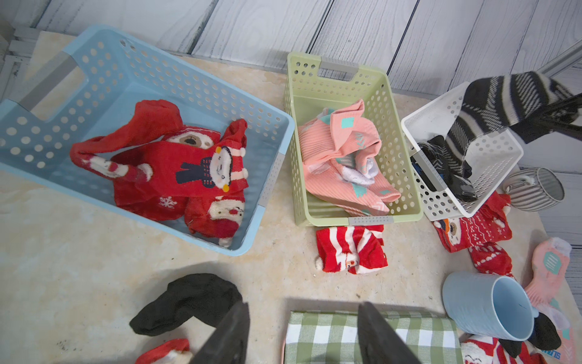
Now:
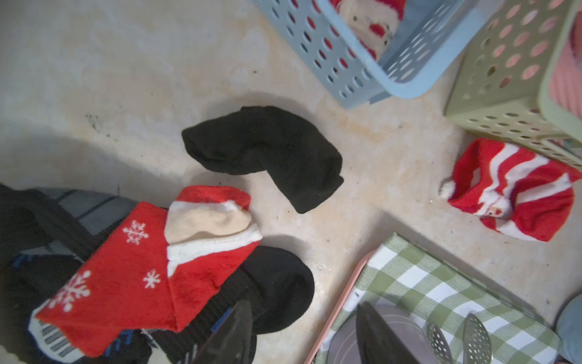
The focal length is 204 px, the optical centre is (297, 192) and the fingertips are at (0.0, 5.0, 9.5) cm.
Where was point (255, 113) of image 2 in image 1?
[176, 286]
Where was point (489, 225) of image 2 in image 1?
[353, 272]
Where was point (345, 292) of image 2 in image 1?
out of view
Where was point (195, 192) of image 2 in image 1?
[145, 357]
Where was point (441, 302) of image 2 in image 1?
[355, 341]
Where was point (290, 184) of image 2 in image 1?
[211, 317]
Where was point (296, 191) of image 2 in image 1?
[216, 319]
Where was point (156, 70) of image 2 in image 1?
[106, 289]
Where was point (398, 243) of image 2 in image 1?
[297, 317]
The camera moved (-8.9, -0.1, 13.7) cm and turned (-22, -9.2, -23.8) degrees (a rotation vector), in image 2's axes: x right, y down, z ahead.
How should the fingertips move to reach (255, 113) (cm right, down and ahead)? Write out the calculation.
In image 1: (176, 286)
Lens distortion: small, but non-square pixels can throw off triangulation
Depth by eye ≈ 15.6 cm
Right of the camera ≈ -3.2 cm
Down from the camera ≈ -5.6 cm
Offset = (right, down, depth) - fingertips = (-3.2, -5.6, 15.6) - (0.0, 5.0, 9.5) = (-3.2, -10.6, 6.1) cm
Between the fingers? no
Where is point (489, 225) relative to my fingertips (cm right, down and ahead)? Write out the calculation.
In image 1: (353, 272)
Lens distortion: small
With the camera's turn undone = (353, 272) rotated by (22, 9.2, 23.8) degrees = (362, 215)
Disparity in x = 362 - 489 = -127 px
Pixels from centre = 362 - 297 = 65 px
Depth = (focal length * move right - pixels from centre * move ahead) / disparity = (204 * (-8.9) - 65 * 13.7) / (-127) = (-1815.6 - 890.5) / (-127) = -2706.1 / (-127) = 21.3 cm
Right of the camera ≈ 20.1 cm
Down from the camera ≈ 3.2 cm
Offset = (right, down, depth) - fingertips = (20.1, 3.2, 21.3) - (0.0, 5.0, 9.5) = (20.1, -1.8, 11.8) cm
Between the fingers? no
